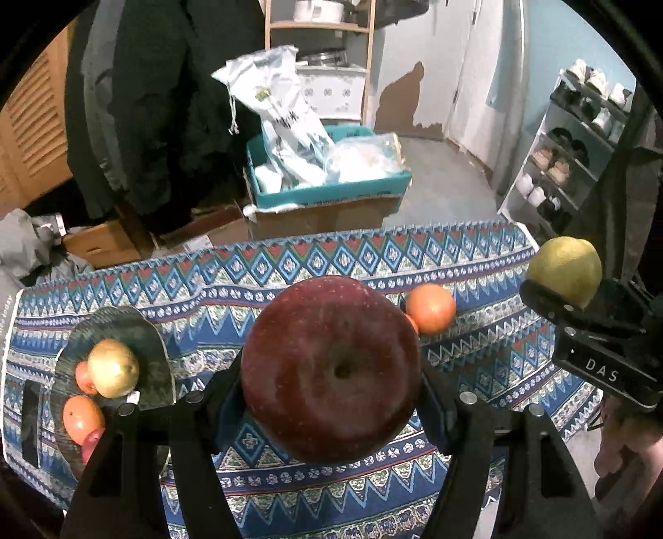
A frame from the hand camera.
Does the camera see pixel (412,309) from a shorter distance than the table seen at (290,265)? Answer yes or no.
yes

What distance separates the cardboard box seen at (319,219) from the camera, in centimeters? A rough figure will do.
54 cm

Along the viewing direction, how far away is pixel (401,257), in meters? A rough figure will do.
0.35 m

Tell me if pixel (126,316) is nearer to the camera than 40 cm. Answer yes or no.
yes

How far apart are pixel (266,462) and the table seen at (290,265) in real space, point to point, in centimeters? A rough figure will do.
23 cm

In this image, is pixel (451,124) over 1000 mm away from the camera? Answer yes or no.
yes

